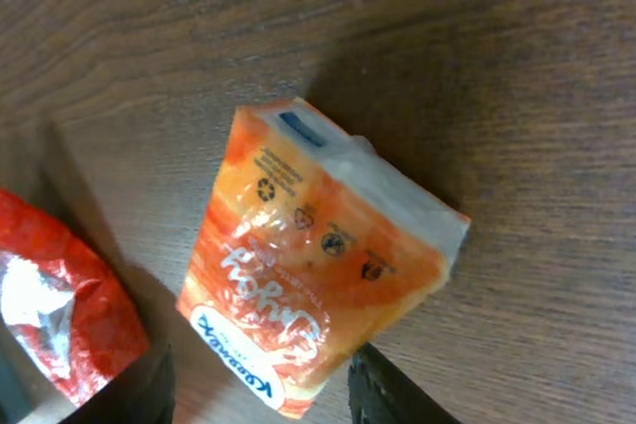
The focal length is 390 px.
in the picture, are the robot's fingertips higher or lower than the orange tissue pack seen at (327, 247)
Lower
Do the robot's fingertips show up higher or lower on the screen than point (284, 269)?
Lower
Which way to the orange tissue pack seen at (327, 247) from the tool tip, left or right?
Right
